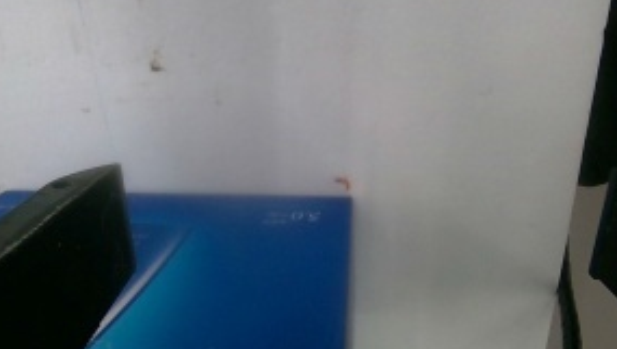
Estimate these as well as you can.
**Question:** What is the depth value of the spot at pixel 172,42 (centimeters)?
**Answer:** 27.5cm, roughly.

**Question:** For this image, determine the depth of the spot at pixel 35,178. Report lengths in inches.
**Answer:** That's 12.7in.

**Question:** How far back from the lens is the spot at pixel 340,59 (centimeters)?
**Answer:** The spot at pixel 340,59 sits about 26.9cm away.

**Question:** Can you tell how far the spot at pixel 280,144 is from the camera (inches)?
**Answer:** Its depth is about 11.6in.

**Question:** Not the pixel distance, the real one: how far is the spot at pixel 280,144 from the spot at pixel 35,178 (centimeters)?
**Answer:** Roughly 17.5cm.

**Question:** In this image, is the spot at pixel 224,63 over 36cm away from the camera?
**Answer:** no

